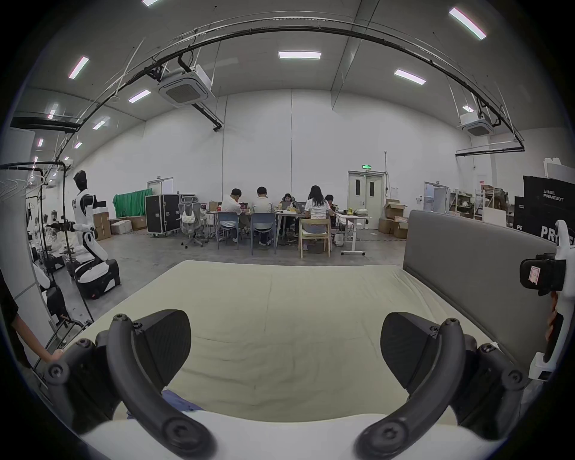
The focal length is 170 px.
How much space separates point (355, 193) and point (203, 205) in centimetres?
518.4

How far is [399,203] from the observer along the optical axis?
5.807 m

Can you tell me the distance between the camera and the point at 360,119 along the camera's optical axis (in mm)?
5336

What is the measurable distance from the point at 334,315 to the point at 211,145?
23.081 feet

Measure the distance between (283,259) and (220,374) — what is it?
262.4 centimetres

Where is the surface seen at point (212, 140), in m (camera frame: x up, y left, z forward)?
(3.559, 2.953, 5.686)

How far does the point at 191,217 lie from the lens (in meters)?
3.232

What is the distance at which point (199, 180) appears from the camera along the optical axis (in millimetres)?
6014

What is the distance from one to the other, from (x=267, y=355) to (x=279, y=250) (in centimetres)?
302.9

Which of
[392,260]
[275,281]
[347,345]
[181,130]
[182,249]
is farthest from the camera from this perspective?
[181,130]

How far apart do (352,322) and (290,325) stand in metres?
0.290

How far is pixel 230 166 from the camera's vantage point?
5.874 meters

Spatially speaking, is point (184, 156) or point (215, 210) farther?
point (184, 156)

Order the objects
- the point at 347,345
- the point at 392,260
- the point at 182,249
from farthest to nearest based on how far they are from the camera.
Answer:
the point at 182,249 > the point at 392,260 > the point at 347,345

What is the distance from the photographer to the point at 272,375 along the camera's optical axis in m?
0.431

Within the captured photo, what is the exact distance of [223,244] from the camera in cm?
392.8

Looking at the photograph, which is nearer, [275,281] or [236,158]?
[275,281]

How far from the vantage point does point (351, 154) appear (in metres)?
5.639

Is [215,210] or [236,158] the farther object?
[236,158]

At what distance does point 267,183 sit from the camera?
595.8 cm

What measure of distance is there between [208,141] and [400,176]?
780.2cm

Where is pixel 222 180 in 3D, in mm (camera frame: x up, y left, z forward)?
(1923, 2499, 5988)

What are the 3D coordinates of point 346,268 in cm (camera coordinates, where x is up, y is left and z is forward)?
(-31.0, -48.8, 134.9)
